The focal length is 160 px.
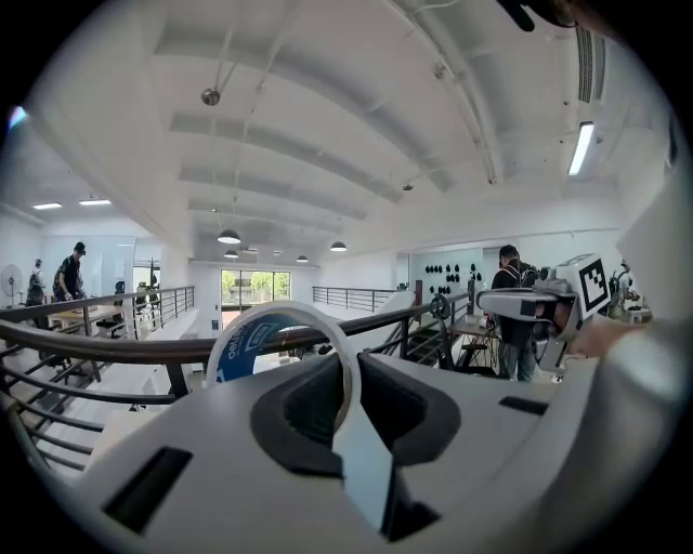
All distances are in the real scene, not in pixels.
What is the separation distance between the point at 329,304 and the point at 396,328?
4.024 meters

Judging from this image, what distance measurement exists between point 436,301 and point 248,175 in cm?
453.5

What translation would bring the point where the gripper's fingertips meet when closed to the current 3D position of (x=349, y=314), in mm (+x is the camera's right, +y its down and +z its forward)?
(59, 1442, 6199)

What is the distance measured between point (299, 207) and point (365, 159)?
260.7 cm

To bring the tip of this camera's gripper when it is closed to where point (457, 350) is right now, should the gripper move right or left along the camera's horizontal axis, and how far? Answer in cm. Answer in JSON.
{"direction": "right", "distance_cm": 184.6}

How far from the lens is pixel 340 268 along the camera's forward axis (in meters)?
6.782

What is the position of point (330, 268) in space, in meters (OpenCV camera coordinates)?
(-0.740, -0.336, 7.175)

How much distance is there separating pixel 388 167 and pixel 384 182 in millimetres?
595

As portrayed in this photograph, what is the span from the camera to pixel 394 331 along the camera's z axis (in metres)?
3.554

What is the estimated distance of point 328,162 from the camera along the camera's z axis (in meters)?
3.051

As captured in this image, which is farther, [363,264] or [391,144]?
[363,264]

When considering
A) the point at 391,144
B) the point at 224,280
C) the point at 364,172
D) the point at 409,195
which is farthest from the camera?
the point at 224,280

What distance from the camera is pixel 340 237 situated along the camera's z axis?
663.0 cm

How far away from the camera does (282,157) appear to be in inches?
108.90

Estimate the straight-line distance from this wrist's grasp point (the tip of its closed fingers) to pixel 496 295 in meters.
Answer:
0.201

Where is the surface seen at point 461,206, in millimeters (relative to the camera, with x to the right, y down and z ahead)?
(2835, -1750, 3382)

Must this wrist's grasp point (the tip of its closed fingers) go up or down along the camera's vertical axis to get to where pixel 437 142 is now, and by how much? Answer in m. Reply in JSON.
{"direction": "up", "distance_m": 2.402}

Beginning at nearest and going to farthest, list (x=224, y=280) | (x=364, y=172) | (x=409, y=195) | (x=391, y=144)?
(x=391, y=144)
(x=364, y=172)
(x=409, y=195)
(x=224, y=280)

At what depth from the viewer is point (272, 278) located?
6851mm

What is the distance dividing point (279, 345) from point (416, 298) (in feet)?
13.775

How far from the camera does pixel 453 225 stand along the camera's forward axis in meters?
3.577

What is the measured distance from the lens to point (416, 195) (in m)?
4.066

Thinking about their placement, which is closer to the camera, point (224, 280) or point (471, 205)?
point (471, 205)

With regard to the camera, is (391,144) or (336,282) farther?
(336,282)

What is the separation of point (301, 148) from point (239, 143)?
1.163 metres

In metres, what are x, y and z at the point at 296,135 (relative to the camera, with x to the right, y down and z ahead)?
(-0.910, -2.503, 2.293)

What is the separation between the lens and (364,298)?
579.8cm
